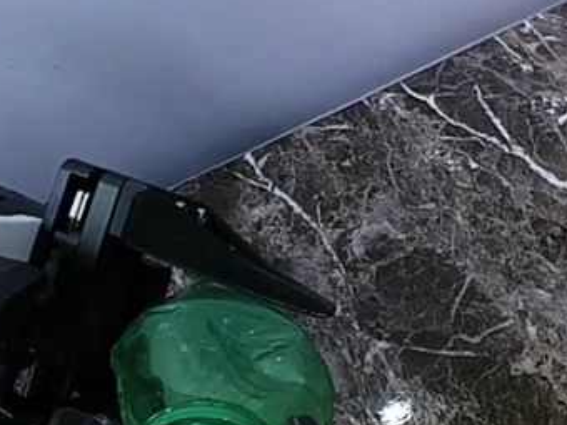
The scene depth at the spot at pixel x=4, y=335 is 116 millimetres.
From the camera's viewpoint, the farther of the spot at pixel x=511, y=337 and the spot at pixel x=459, y=119 is the spot at pixel x=459, y=119.
The image puts the spot at pixel x=284, y=57 at a depth of 518 millimetres.
